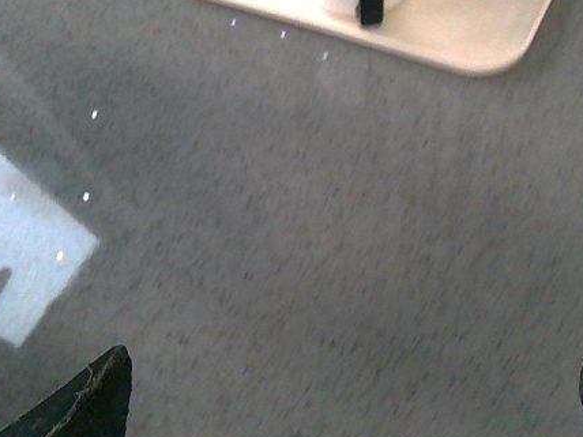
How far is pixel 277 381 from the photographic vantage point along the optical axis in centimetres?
28.2

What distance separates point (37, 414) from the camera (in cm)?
7.8

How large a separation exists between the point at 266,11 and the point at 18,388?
30.7 cm

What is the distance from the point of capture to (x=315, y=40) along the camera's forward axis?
15.85 inches

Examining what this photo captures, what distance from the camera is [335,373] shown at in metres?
0.28

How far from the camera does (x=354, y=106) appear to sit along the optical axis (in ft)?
1.20

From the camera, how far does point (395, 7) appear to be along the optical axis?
0.41m

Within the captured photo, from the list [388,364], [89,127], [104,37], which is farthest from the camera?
[104,37]

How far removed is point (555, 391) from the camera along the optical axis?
0.26 m

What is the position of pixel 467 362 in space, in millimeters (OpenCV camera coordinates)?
(90, 74, 270)

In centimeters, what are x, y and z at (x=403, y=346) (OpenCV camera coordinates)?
(5.9, 6.7, 28.0)

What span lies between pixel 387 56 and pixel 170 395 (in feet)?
0.87

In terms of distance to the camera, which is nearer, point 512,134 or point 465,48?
point 512,134

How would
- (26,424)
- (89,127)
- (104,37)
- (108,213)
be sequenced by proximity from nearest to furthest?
(26,424) → (108,213) → (89,127) → (104,37)

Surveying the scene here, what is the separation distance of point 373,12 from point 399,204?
5.27 inches

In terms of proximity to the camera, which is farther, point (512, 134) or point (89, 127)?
point (89, 127)

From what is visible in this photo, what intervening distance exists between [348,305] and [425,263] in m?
0.05

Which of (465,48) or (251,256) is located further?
(465,48)

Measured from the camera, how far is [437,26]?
38.9 centimetres

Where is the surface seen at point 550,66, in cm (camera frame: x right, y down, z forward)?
(17.3, -10.1, 35.7)

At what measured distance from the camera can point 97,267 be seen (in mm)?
335

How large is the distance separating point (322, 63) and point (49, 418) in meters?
0.35

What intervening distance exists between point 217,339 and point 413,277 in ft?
0.37
